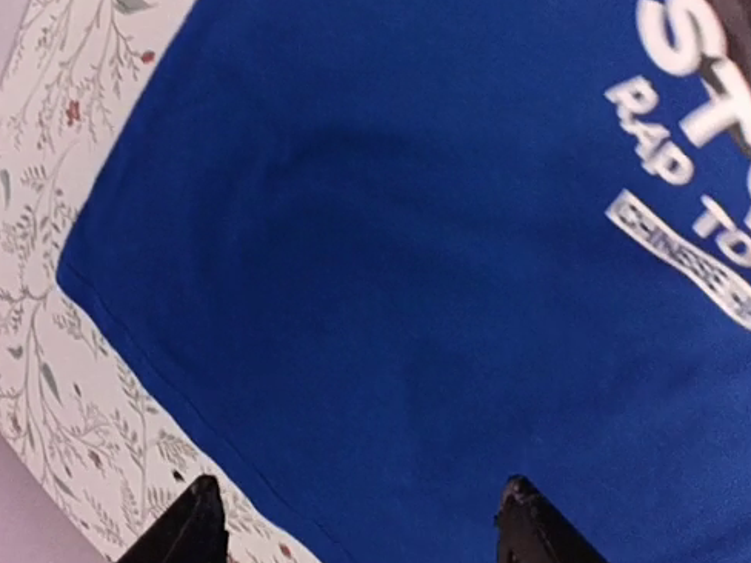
The side of the gripper that the clothing at x=451, y=214 is on is the right.
Looking through the wrist camera, the vertical separation between the gripper's forward line and the clothing at x=451, y=214 is 15 millimetres up.
The camera sees the clothing at x=451, y=214 at a depth of 187 millimetres.
